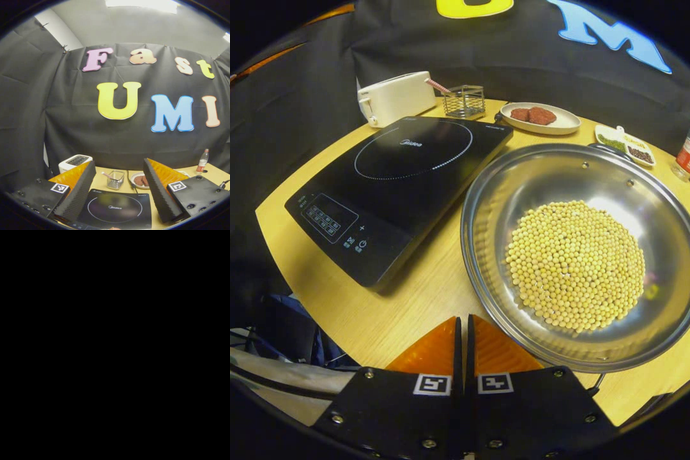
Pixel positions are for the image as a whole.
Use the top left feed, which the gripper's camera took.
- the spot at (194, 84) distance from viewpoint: 28 in
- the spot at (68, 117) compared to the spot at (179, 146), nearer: the spot at (179, 146)
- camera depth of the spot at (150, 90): 30 in
